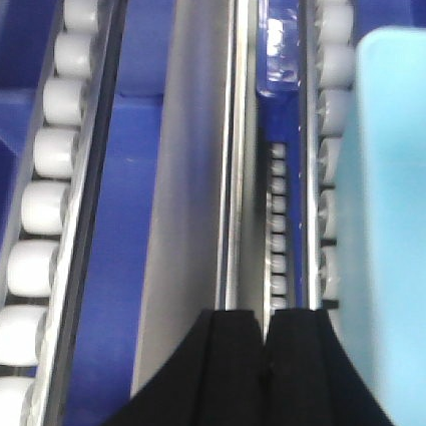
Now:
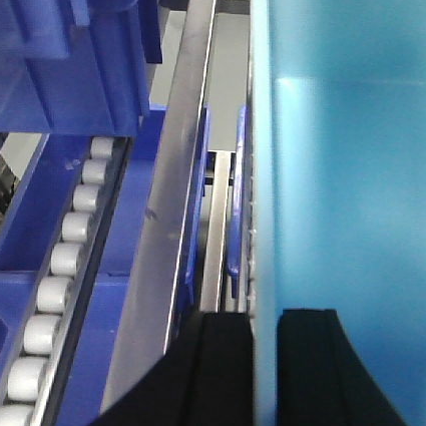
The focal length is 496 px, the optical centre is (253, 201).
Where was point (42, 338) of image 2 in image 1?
[56, 156]
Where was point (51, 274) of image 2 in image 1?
[55, 75]
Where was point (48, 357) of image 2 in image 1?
[67, 181]
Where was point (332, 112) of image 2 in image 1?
out of view
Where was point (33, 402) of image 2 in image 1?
[55, 235]
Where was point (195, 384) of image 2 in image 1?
on the gripper
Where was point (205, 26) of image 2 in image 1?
out of view
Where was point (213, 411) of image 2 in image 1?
on the gripper
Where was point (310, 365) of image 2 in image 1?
on the gripper
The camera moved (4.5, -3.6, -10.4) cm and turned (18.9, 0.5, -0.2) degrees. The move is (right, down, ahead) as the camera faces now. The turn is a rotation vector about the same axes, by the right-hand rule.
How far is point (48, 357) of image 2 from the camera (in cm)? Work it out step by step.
Match in image 1: (67, 181)
Lens distortion: small
Without the rotation = (67, 181) rotated by (-18.9, -0.5, 0.2) degrees = (54, 348)
Shift in y = 348 - 357 = -9 px, too small to triangulate
Estimated depth ≈ 38.9 cm
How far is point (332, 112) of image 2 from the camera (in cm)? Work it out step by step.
Match in image 1: out of view, so can't triangulate
Estimated depth ≈ 23.1 cm
